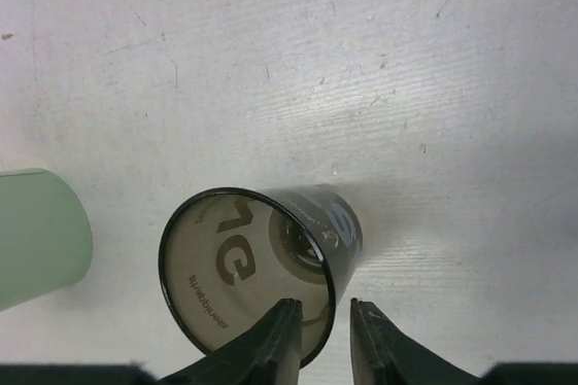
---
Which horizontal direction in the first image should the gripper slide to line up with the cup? Left.
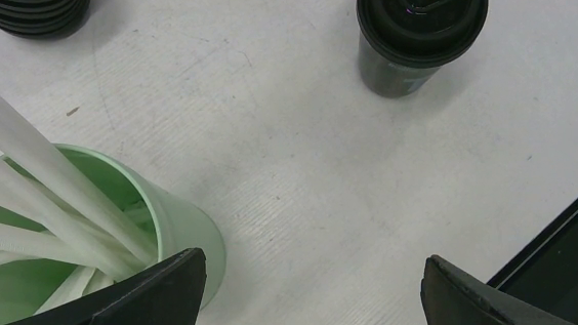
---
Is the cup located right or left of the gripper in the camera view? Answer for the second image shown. Right.
